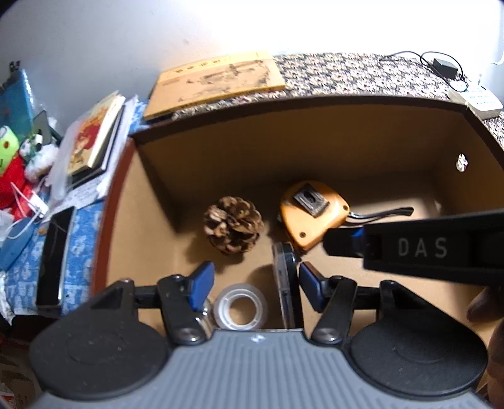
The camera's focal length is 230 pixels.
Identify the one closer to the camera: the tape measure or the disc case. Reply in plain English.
I'd say the disc case.
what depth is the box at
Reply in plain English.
It's about 7.1 inches away.
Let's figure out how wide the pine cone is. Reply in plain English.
It's about 1.9 inches across.
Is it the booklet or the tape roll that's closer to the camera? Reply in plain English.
It looks like the tape roll is nearer.
